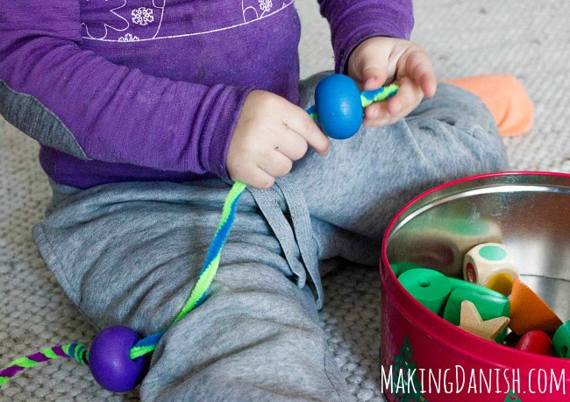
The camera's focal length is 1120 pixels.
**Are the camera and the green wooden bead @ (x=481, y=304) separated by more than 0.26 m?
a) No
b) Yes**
b)

